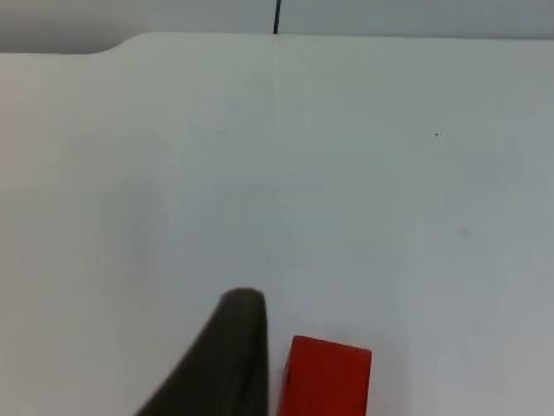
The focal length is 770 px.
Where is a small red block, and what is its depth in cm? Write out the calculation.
Position in the image: (327, 382)
Endpoints: (284, 375), (367, 384)
Size in pixels = sqrt((367 - 284)**2 + (384 - 375)**2) = 83 px
Real size ~ 4.8 cm
Distance = focal length * real size / size in pixels = 770 * 4.8 / 83 = 44.5 cm
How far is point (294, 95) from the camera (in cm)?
64.9
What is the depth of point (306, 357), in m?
0.455
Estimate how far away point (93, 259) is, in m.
0.532
